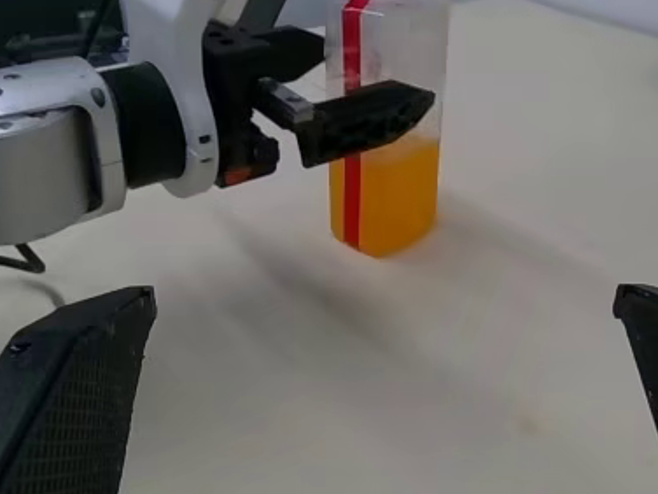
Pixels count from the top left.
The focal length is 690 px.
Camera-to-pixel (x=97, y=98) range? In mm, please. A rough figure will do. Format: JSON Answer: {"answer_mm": 253}
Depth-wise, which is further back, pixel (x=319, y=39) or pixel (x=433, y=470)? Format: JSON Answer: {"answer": "pixel (x=319, y=39)"}
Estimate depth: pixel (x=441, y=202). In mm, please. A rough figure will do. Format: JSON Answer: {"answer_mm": 432}
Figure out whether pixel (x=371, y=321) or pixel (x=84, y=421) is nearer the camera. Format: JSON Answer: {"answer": "pixel (x=84, y=421)"}
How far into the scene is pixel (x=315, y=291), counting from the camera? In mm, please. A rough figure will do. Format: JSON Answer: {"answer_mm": 356}
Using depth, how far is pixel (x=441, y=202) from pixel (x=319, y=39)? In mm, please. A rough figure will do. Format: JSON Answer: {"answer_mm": 144}
